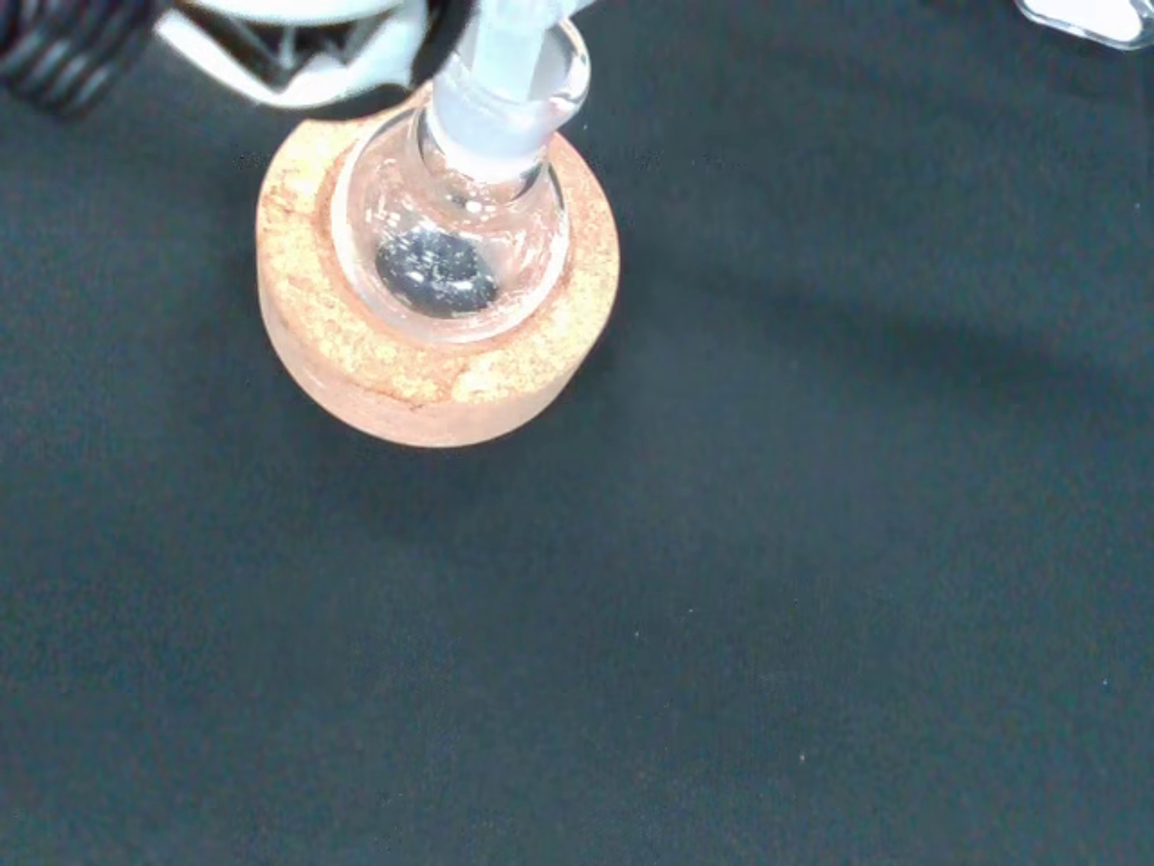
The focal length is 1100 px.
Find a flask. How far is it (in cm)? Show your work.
Position in the image: (453, 244)
Edge pixels: (346, 164), (561, 190)
Size in pixels = sqrt((561 - 346)^2 + (190 - 164)^2) = 217 px
Actual size: about 4.5 cm
Depth = focal length * actual size / size in pixels = 1100 * 4.5 / 217 = 22.8 cm
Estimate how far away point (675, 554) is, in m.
0.263
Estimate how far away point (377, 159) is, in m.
0.226
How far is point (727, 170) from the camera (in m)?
0.300
